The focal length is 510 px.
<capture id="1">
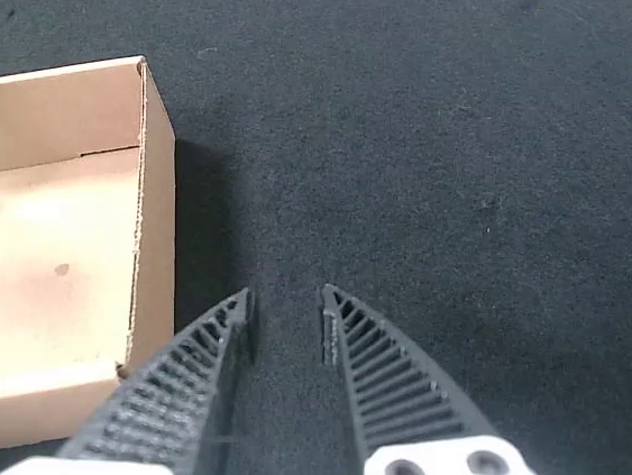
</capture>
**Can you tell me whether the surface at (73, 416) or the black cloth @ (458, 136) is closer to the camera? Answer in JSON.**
{"value": "surface at (73, 416)"}

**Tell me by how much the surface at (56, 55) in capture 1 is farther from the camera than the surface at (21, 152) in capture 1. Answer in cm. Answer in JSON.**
{"value_cm": 6.5}

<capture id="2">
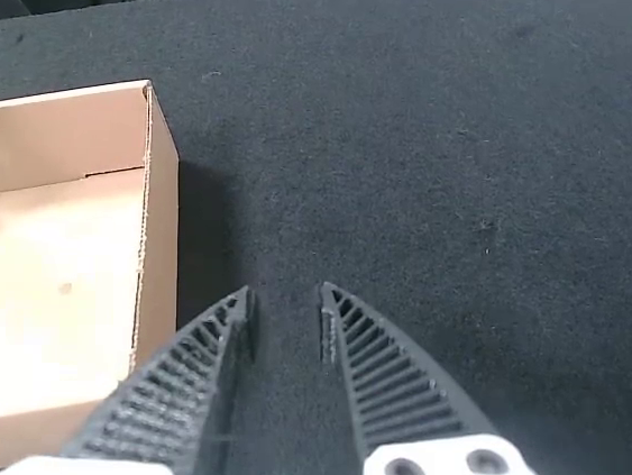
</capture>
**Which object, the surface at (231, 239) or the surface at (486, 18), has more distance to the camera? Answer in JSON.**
{"value": "surface at (486, 18)"}

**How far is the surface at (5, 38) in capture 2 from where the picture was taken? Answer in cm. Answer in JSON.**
{"value_cm": 36.8}

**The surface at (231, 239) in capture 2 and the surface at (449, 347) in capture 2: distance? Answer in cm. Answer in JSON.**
{"value_cm": 11.2}

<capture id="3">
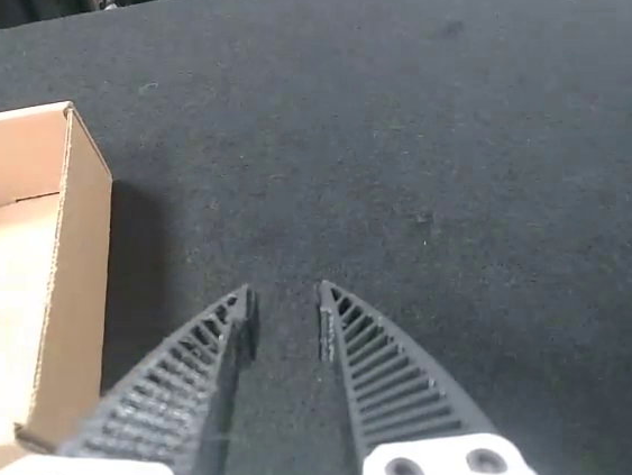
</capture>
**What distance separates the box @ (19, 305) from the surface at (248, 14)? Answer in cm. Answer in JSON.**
{"value_cm": 24.6}

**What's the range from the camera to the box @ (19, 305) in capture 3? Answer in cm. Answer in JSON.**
{"value_cm": 23.6}

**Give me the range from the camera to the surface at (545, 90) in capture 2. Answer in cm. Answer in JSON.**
{"value_cm": 29.1}

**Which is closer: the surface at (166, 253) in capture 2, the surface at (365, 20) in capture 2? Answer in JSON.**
{"value": "surface at (166, 253) in capture 2"}

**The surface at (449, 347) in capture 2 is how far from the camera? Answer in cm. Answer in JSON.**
{"value_cm": 20.9}

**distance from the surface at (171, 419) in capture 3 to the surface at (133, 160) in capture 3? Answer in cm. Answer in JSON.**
{"value_cm": 22.4}

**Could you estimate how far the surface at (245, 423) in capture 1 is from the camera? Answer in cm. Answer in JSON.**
{"value_cm": 19.4}

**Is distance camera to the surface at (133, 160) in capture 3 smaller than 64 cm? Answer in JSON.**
{"value": true}

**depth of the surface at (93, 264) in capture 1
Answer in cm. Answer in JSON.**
{"value_cm": 23.7}

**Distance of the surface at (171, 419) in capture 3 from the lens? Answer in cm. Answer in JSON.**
{"value_cm": 9.1}

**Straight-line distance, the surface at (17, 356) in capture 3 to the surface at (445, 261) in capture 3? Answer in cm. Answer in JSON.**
{"value_cm": 19.3}

